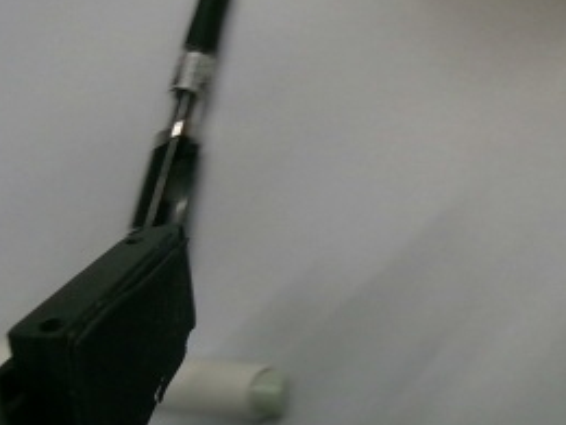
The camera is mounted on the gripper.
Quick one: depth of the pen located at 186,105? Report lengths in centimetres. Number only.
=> 15.9
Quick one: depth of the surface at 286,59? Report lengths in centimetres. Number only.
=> 17.7
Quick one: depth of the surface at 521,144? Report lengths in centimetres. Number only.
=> 15.3
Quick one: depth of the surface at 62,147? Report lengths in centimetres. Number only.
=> 16.6
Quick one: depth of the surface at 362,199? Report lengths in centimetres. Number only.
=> 14.9
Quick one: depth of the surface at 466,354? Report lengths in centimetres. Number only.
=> 12.6
